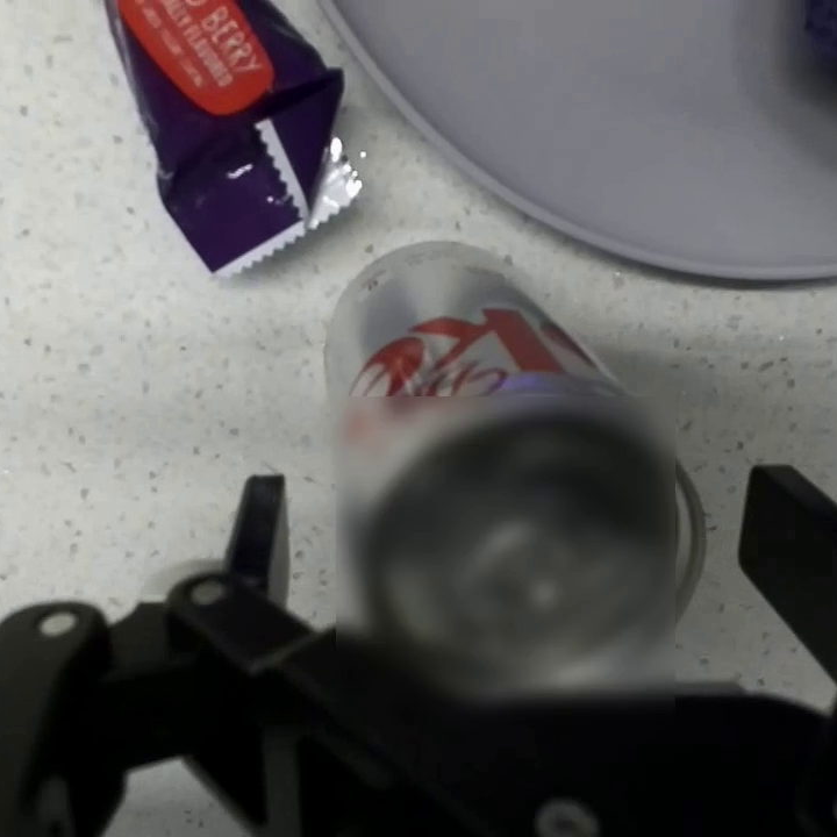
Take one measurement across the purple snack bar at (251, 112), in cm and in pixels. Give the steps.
Real span ≈ 4.2 cm
Endpoints: (150, 142), (344, 85)
Apparent span = √((344 − 150)² + (142 − 85)²) = 202 px
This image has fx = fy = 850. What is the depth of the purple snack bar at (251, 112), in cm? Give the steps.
Depth = focal length × real span / apparent span = 850 × 4.2 / 202 = 17.7 cm
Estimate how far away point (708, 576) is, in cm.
26.1
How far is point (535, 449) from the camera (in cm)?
12.6
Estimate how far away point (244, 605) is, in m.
0.109
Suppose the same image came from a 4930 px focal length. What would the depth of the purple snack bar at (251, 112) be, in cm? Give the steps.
Depth = focal length × real span / apparent span = 4930 × 4.2 / 202 = 102.5 cm
